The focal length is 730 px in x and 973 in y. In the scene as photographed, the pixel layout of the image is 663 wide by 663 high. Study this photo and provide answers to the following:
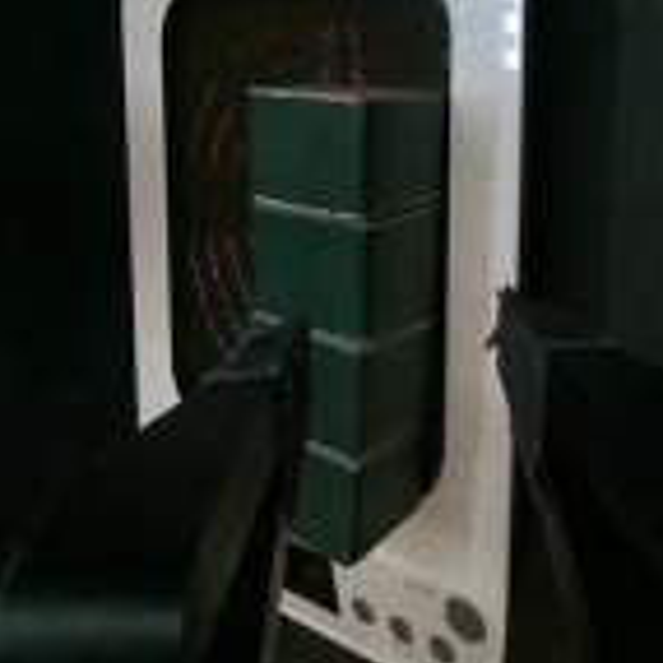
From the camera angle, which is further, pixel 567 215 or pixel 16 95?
pixel 16 95

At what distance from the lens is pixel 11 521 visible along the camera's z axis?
443 mm

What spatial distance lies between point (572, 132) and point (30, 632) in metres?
0.179

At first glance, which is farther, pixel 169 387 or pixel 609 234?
pixel 169 387

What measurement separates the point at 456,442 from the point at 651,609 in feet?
0.325

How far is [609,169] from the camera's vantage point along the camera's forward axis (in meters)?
0.203

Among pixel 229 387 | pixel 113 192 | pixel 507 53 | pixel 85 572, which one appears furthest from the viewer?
pixel 113 192

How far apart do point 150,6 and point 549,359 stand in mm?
192

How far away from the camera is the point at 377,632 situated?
9.27 inches

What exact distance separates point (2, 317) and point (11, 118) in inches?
3.37

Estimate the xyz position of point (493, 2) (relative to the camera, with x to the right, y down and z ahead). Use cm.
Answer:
(4.0, -6.0, 17.2)

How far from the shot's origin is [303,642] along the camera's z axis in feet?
1.013

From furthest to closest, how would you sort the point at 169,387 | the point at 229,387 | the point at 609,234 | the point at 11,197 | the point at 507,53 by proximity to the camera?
1. the point at 11,197
2. the point at 169,387
3. the point at 609,234
4. the point at 507,53
5. the point at 229,387

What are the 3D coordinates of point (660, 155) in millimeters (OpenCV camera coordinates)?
(91, -36, 194)

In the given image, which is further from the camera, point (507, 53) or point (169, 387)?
point (169, 387)

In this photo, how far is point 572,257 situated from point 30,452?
323mm

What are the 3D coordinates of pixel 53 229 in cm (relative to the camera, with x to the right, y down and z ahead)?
(-14.2, -4.0, 37.7)

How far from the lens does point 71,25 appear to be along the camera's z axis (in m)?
0.345

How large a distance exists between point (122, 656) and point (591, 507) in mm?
76

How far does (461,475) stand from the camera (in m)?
0.207

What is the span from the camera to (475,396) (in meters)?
0.200

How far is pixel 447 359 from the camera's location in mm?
203

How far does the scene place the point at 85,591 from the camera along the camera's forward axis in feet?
0.244
